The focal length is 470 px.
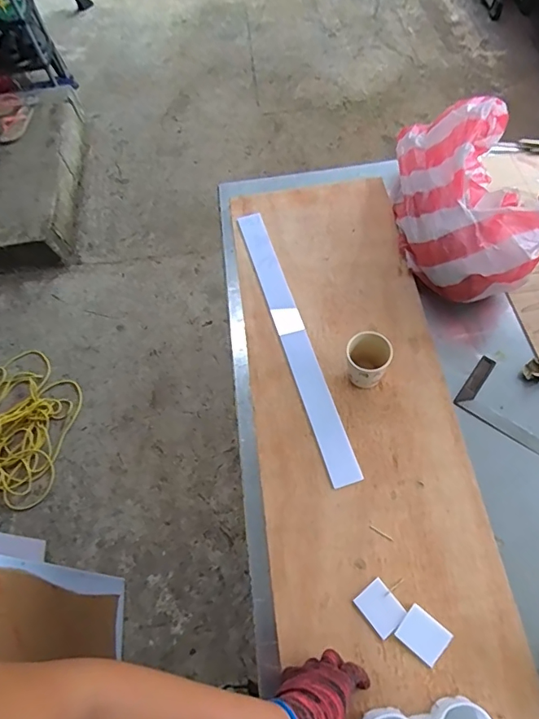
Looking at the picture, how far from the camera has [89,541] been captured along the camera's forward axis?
1496 millimetres

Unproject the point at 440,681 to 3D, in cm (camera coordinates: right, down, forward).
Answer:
(22.9, 42.8, 61.3)

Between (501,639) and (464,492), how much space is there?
0.649ft

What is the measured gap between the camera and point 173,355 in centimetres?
176.8

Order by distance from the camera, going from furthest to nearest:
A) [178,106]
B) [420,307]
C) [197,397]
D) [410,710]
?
[178,106], [197,397], [420,307], [410,710]

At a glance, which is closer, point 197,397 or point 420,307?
point 420,307

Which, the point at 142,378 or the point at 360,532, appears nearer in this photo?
the point at 360,532

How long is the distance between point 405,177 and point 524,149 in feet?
1.231

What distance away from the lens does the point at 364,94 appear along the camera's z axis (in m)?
2.410

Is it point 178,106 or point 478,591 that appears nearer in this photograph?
point 478,591

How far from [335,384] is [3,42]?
2406 mm

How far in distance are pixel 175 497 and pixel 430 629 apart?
1.041 meters

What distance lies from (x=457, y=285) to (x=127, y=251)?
1.510 metres

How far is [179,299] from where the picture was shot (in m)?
1.859

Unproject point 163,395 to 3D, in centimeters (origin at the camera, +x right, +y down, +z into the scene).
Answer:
(-37.6, 12.7, 169.1)

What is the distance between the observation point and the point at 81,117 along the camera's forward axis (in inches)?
87.12

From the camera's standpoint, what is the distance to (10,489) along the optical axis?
61.88 inches

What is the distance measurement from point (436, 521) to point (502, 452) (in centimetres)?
17.2

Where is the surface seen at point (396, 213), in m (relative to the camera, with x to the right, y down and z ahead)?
(0.271, -0.308, 0.983)

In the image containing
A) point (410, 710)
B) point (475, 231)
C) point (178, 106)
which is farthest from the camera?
point (178, 106)

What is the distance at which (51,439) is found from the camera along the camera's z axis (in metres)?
1.629

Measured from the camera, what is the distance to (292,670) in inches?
23.82

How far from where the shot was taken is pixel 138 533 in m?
1.497
